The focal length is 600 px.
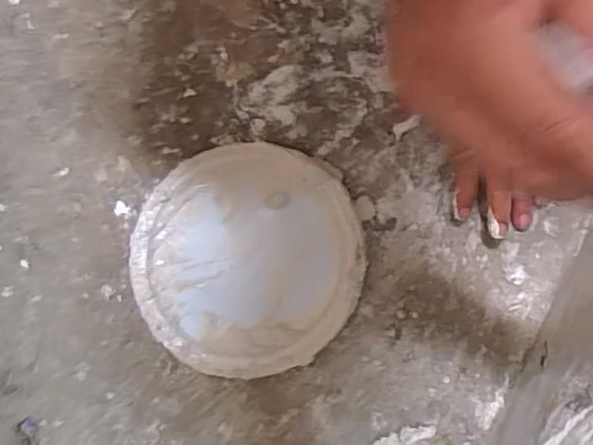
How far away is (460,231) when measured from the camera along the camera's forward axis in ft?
1.522

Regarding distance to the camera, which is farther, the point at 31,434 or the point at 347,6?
the point at 347,6

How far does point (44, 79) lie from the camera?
1.704 feet

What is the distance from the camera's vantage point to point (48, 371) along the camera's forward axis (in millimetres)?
467

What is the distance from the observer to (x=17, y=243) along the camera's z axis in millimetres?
490

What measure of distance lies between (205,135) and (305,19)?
0.433 ft

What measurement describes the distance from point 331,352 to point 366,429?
0.062 meters

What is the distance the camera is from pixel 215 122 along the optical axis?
0.503 metres

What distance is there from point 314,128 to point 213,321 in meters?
0.175

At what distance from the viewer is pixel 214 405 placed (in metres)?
0.457

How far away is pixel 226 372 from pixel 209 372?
0.014m

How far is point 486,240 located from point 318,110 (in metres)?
0.172

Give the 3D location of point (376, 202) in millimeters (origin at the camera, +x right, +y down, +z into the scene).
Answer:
(65, -16, 479)

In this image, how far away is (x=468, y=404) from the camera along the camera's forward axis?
17.07 inches

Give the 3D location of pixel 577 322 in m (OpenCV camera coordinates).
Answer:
(0.169, 0.060, 0.350)

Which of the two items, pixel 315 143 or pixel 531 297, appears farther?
pixel 315 143

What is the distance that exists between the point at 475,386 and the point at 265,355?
0.517 ft

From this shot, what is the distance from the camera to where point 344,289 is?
454mm

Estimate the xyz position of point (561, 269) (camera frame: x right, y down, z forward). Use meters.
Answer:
(0.203, 0.036, 0.446)

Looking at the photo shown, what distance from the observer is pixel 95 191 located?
0.494 metres
